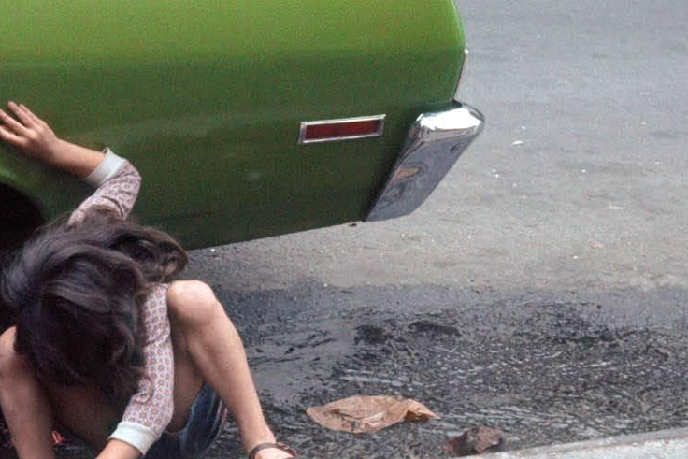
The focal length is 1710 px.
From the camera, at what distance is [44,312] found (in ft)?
10.1

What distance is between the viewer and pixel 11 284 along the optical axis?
10.2 feet

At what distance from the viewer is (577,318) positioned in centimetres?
452

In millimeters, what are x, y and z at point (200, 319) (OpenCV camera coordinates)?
(-274, 171, 3256)

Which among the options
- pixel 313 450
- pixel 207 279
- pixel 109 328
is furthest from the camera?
pixel 207 279

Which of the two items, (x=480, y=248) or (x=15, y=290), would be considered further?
(x=480, y=248)

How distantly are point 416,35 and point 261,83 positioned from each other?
414 millimetres

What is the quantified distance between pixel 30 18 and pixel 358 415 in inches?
47.5

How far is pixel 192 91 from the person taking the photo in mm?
3370

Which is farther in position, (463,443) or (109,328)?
(463,443)

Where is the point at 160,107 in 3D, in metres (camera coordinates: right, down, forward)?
(-0.36, -0.24, 3.34)

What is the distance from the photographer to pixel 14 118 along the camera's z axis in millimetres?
3194

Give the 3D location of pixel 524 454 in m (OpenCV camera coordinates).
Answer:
(0.35, 0.44, 3.37)

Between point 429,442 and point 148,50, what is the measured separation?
107 centimetres

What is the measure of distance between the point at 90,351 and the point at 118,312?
9 cm

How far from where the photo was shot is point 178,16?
10.9ft

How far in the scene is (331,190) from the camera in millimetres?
3693

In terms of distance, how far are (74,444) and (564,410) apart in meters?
1.13

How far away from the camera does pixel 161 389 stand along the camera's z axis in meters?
3.18

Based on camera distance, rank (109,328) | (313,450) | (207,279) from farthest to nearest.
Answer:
1. (207,279)
2. (313,450)
3. (109,328)

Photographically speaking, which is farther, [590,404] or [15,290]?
[590,404]

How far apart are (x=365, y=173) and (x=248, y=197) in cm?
29

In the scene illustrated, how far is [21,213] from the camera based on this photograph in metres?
3.45
